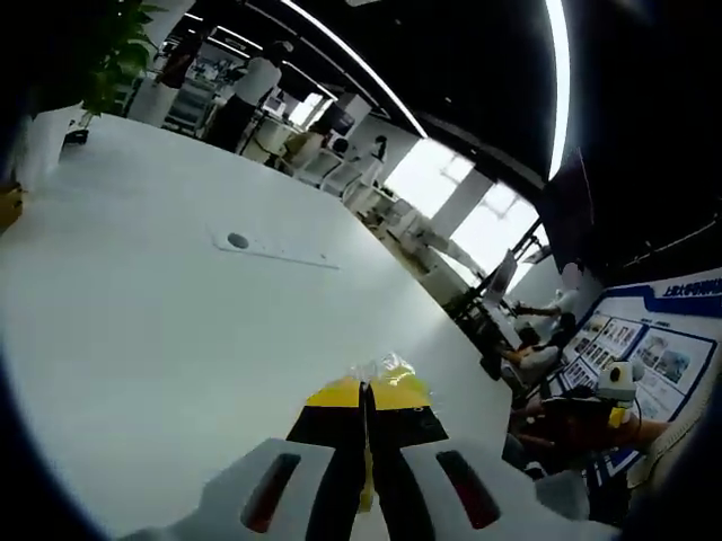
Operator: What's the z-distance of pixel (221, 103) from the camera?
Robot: 197.5 centimetres
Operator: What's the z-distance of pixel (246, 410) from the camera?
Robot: 17.4 centimetres
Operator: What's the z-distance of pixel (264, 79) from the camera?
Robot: 163.0 centimetres
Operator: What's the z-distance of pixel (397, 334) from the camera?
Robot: 48.6 centimetres
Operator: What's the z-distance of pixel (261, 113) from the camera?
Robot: 254.4 centimetres
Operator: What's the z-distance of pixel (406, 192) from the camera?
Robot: 534.0 centimetres
